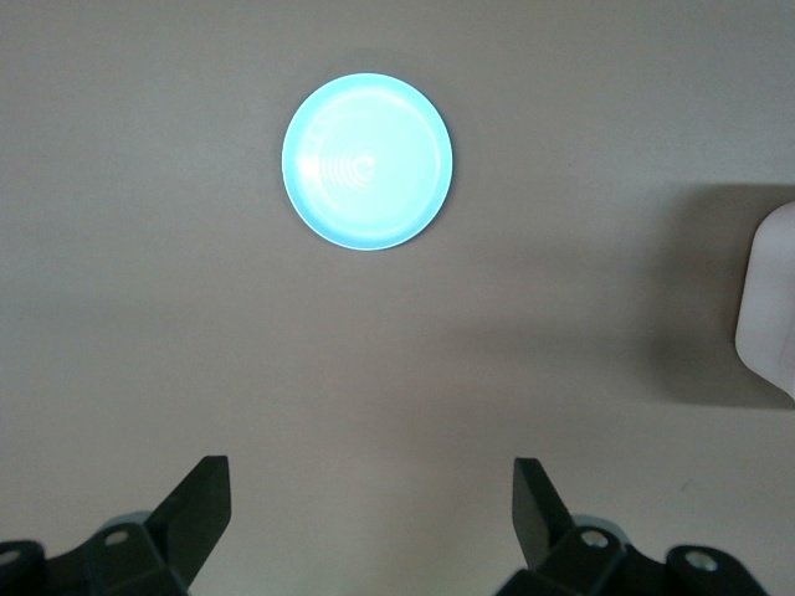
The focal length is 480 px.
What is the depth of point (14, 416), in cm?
62.2
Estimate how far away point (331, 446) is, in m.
0.610
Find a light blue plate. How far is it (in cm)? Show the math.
Location: (368, 163)
Edge pixels: (367, 73), (367, 250)
Span in the image = 250 - 73 = 177 px
Real span ~ 18.6 cm
Depth = focal length * real span / span in the image = 480 * 18.6 / 177 = 50.4 cm
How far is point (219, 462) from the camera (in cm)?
14.5
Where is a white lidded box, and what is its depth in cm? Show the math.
Location: (769, 312)
Edge pixels: (764, 219), (764, 379)
Span in the image = 379 - 219 = 160 px
Real span ~ 16.9 cm
Depth = focal length * real span / span in the image = 480 * 16.9 / 160 = 50.7 cm
